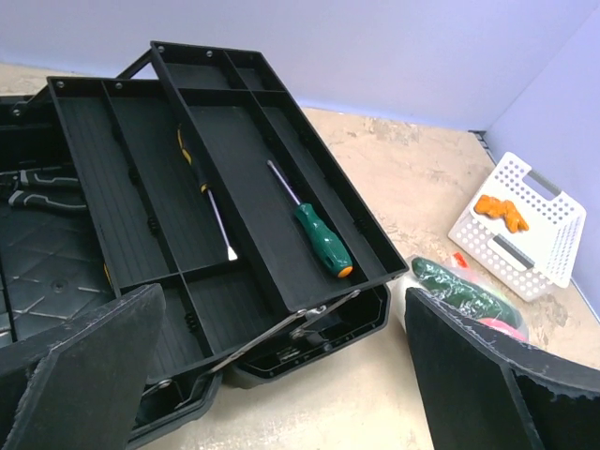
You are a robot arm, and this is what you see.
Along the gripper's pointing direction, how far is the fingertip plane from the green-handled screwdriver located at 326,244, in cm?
17
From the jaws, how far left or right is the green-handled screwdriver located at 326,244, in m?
right: 0.03
